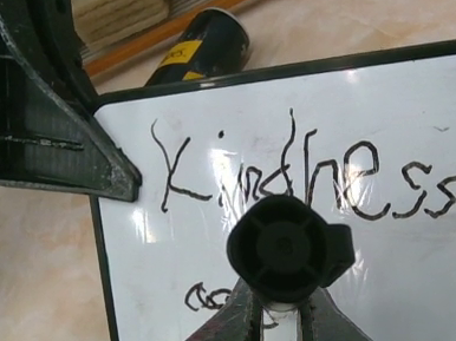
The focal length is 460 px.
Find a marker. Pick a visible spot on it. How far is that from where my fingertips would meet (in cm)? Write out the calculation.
Where the fingertips would meet: pixel (286, 277), depth ≈ 14.9 cm
Marker: pixel (280, 250), depth ≈ 8.2 cm
Ahead = object depth - fingertip depth = 8.2 - 14.9 = -6.7 cm
Right of the fingertips ≈ 0.1 cm
Down from the fingertips ≈ -1.4 cm
Distance = √(ahead² + right² + down²) = √((-6.7)² + 0.1² + (-1.4)²) = 6.8 cm
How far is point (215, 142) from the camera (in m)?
0.212
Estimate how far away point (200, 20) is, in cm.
41.1
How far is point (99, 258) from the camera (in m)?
0.248
